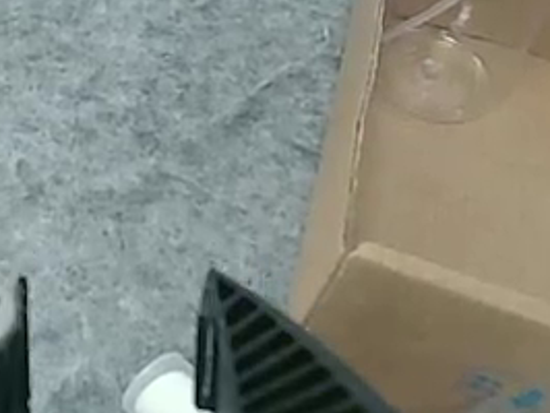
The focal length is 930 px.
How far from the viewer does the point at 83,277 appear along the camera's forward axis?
0.244 metres

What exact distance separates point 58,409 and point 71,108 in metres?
0.091

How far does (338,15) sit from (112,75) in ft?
0.284

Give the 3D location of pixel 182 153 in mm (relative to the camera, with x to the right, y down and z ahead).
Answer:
(-27, -15, 271)

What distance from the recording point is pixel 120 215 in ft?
0.841

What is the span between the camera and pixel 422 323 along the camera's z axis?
213 millimetres

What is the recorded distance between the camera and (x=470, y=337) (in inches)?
8.41

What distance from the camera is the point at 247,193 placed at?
0.878 feet

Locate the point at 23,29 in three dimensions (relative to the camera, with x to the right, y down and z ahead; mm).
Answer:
(-79, -56, 284)

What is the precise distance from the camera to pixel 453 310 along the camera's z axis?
0.208 meters

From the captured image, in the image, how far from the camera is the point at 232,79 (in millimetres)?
293

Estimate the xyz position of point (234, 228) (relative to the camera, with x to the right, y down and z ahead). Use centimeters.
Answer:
(-1.1, 0.6, 26.1)

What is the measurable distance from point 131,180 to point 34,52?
0.055m

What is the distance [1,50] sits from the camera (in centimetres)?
27.7

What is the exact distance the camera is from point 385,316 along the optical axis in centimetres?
21.4

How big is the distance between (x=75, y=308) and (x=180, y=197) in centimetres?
4.5

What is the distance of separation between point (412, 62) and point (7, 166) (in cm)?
13.9
